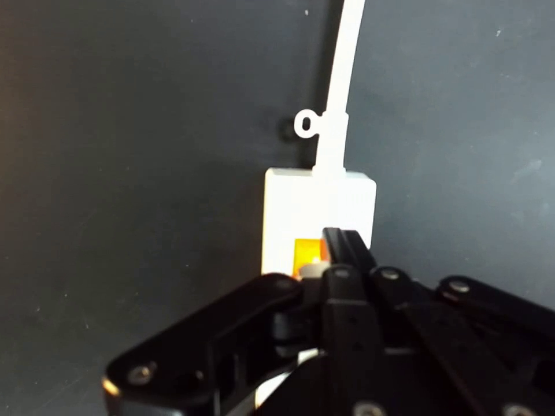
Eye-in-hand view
Could you estimate how far the point at (394,155) is from the camera, in cm?

23.0 cm

Estimate the camera's range to the point at (518,112). (in cm)

22.9 cm

Looking at this photo, what's the depth of the point at (190,36), in cm?

21.2 cm

What's the range from the camera to the point at (484,167), in cm?

23.4 cm

Measure the point at (214,104) to the point at (484,167), straight line. (in cm)

14.9 cm

